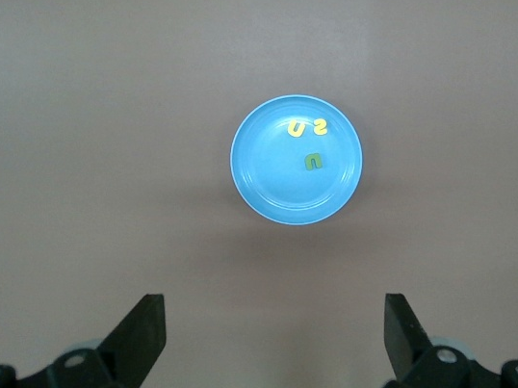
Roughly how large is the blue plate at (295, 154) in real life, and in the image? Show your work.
Actual size ≈ 19.6 cm
Edges: (231, 160), (361, 160)
Apparent size = 361 − 231 = 130 px
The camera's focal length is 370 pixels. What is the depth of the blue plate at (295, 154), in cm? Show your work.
Depth = focal length × actual size / apparent size = 370 × 19.6 / 130 = 55.8 cm
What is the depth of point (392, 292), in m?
0.62
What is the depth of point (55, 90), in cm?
56.9
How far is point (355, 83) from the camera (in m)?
0.57
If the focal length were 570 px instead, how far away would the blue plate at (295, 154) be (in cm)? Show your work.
Depth = focal length × actual size / apparent size = 570 × 19.6 / 130 = 85.9 cm
